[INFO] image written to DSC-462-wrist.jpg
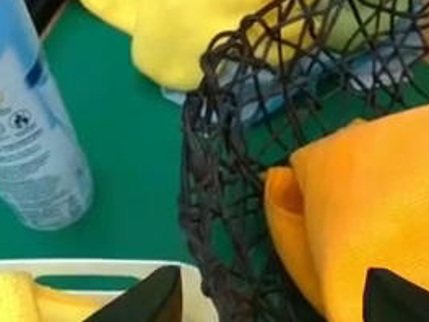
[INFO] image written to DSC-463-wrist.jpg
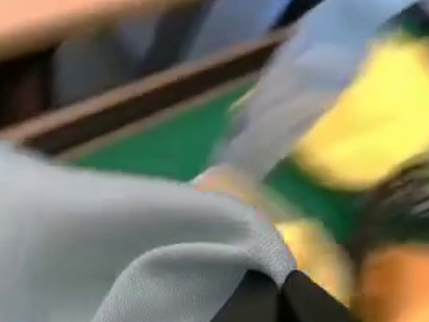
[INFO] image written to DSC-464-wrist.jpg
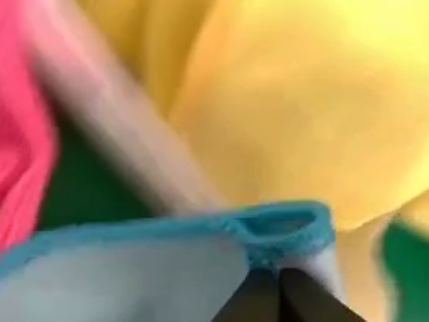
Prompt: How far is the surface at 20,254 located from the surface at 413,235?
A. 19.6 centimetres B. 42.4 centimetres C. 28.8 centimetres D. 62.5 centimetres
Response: A. 19.6 centimetres

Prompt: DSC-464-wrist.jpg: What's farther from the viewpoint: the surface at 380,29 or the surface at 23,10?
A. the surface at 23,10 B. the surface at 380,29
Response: A. the surface at 23,10

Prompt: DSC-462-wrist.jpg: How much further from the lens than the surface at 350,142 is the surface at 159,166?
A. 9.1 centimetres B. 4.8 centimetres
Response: A. 9.1 centimetres

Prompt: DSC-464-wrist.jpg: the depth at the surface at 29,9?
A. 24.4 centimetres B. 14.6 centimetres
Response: B. 14.6 centimetres

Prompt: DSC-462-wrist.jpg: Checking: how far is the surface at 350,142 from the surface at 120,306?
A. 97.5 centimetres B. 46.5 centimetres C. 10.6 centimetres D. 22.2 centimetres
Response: D. 22.2 centimetres

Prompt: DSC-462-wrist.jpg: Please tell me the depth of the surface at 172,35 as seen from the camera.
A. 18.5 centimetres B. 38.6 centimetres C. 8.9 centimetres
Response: B. 38.6 centimetres

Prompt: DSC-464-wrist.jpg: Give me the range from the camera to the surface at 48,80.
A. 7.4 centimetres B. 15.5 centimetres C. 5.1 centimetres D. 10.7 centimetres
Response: B. 15.5 centimetres

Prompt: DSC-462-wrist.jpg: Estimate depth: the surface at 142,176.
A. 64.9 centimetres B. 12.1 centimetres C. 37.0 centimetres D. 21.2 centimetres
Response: C. 37.0 centimetres

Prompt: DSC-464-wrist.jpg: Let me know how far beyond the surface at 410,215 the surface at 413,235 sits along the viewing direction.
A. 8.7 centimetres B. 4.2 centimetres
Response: A. 8.7 centimetres

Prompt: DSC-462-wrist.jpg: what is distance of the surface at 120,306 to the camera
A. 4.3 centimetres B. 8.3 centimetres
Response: B. 8.3 centimetres

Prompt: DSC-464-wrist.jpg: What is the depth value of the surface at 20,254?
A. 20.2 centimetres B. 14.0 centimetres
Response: B. 14.0 centimetres

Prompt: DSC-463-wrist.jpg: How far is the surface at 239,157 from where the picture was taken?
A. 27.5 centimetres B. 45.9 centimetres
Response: B. 45.9 centimetres

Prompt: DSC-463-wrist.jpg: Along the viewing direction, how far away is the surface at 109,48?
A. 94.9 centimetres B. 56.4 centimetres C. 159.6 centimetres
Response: B. 56.4 centimetres

